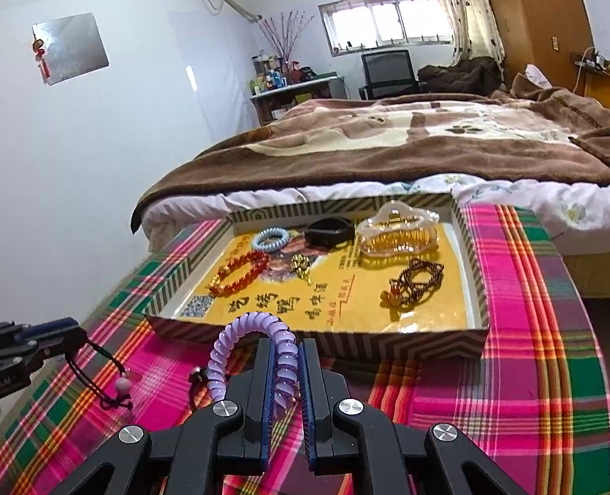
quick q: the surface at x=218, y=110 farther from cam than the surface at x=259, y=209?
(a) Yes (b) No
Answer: a
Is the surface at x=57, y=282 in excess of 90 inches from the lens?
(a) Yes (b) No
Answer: b
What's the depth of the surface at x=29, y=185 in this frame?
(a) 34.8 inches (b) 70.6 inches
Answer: a
